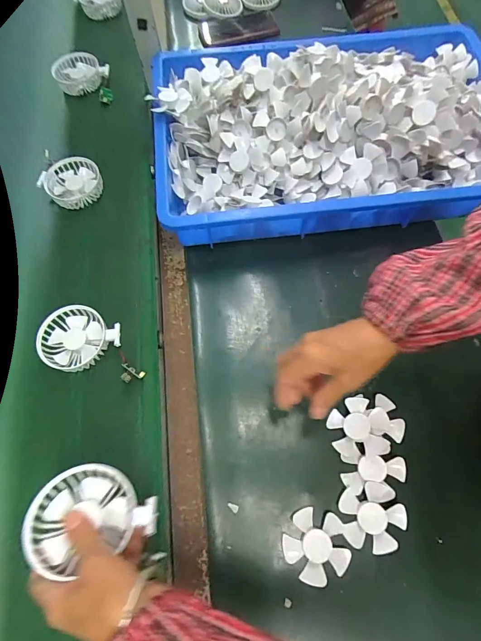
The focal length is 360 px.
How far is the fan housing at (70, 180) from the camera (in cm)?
61.1
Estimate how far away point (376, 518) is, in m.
0.40
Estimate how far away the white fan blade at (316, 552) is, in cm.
40.1
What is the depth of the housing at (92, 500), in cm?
32.5
